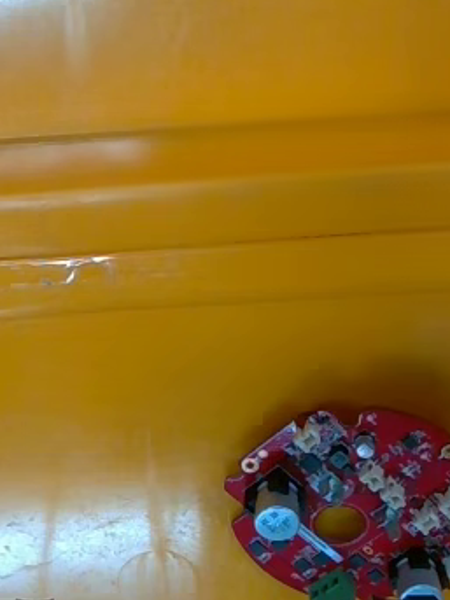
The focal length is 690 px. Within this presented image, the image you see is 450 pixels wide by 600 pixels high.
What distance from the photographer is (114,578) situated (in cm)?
26.7

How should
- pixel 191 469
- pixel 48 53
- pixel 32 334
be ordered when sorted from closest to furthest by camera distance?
pixel 48 53 < pixel 32 334 < pixel 191 469

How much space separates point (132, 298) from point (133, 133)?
0.07 metres

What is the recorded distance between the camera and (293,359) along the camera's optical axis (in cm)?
23.8

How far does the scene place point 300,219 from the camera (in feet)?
0.51

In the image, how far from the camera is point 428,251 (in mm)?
160

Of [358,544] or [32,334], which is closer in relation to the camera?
[32,334]

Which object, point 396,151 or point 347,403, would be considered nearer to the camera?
point 396,151

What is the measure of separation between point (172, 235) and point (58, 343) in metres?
0.09

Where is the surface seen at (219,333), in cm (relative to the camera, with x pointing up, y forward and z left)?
(-1.1, 23.4, 0.2)

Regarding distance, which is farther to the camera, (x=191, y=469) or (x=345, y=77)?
(x=191, y=469)

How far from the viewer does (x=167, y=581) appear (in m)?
0.27

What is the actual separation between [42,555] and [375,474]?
0.13 m

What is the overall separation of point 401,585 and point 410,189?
0.16m

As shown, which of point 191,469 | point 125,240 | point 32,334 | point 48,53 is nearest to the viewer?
point 125,240

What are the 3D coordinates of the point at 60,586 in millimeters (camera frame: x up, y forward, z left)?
(-112, 268, 64)

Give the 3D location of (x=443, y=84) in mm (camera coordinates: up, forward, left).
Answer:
(66, 210, -67)

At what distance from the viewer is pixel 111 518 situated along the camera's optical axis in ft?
0.84

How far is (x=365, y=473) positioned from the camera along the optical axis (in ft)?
0.79

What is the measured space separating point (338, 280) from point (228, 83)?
80 mm

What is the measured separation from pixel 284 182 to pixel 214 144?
5.0 cm

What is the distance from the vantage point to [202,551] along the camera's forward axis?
26.5 cm

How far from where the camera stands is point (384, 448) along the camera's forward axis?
0.24 metres
